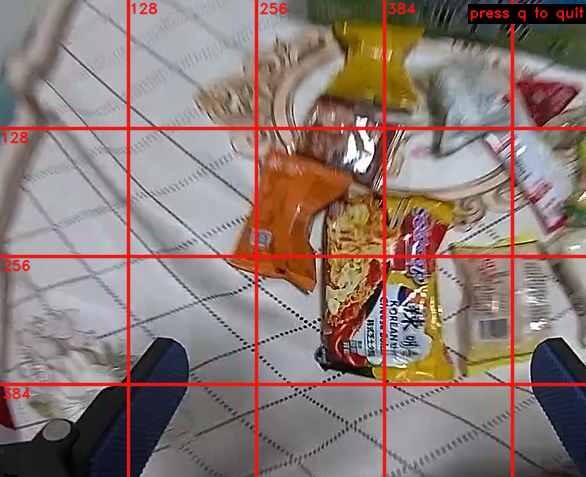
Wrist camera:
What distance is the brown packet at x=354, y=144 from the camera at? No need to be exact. Around 0.33 metres.
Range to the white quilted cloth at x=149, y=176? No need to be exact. Around 0.34 metres.
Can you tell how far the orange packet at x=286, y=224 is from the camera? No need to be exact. Around 0.33 metres.
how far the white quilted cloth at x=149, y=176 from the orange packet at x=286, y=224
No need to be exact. Around 0.13 metres.
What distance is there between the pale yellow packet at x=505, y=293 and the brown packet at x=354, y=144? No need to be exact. Around 0.18 metres.
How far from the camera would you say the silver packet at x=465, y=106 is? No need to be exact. Around 0.31 metres.
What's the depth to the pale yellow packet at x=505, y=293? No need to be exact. Around 0.31 metres.
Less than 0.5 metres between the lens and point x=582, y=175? Yes.
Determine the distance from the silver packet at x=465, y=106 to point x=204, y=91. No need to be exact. Around 0.23 metres.
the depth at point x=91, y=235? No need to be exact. Around 0.34 metres.
